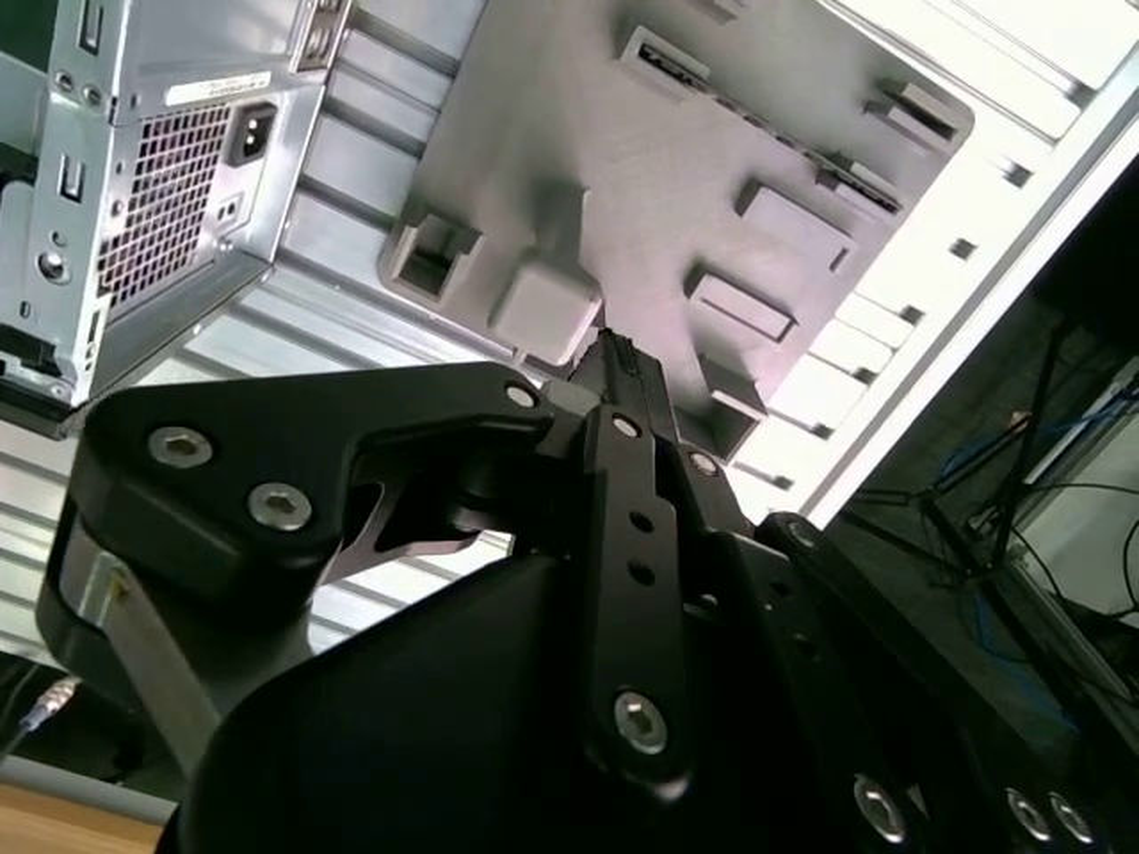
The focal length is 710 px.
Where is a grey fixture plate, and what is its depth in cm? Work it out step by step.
Location: (543, 114)
Opposite edges: (454, 87), (871, 261)
Apparent span = √((871 − 454)² + (261 − 87)²) = 452 px
Actual span ≈ 21.6 cm
Distance = focal length × actual span / apparent span = 710 × 21.6 / 452 = 33.9 cm
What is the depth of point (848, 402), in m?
0.40
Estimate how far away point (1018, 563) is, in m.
1.25
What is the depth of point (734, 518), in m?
0.12
